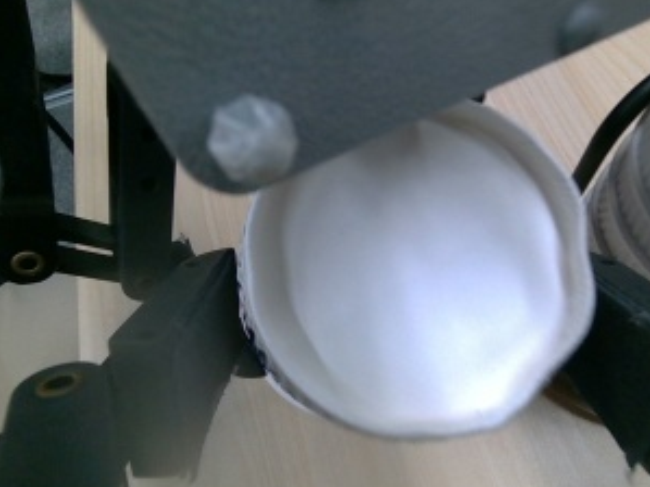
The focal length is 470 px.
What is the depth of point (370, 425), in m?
0.07
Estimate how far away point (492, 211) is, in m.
0.08
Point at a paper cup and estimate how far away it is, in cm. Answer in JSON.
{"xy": [418, 290], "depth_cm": 7.6}
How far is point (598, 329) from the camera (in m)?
0.08
